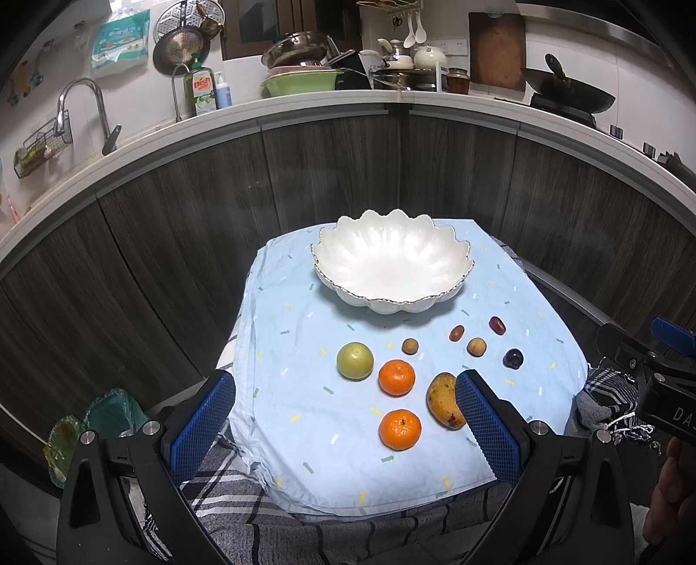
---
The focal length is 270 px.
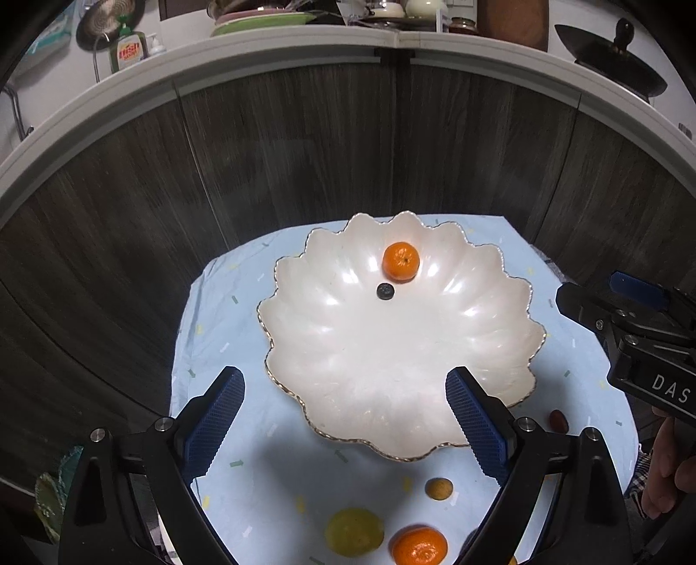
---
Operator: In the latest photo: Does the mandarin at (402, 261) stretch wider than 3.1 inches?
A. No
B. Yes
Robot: A. No
